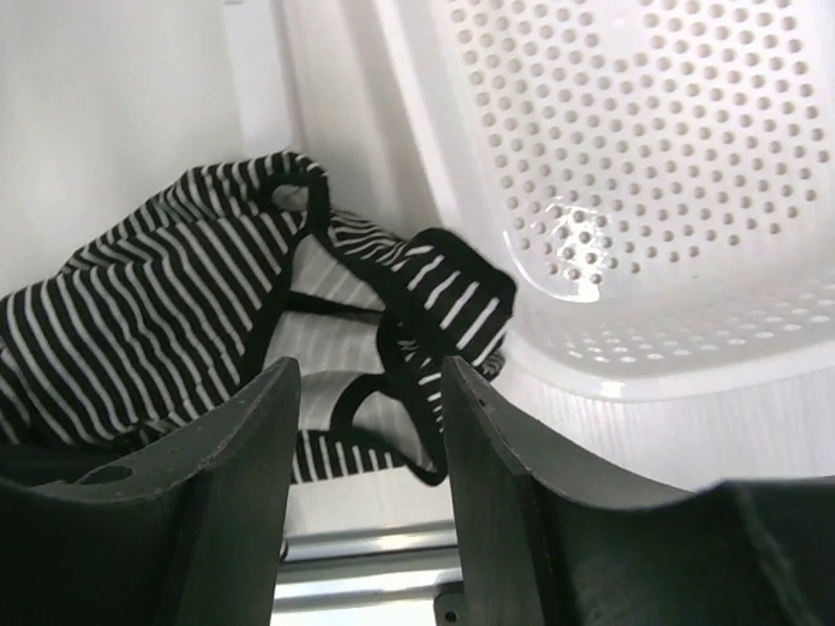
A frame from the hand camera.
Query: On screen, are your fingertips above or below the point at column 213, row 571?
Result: Above.
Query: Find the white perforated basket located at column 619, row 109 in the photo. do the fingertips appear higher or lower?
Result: Lower.
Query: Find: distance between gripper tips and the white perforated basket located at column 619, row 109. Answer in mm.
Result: Approx. 235 mm.
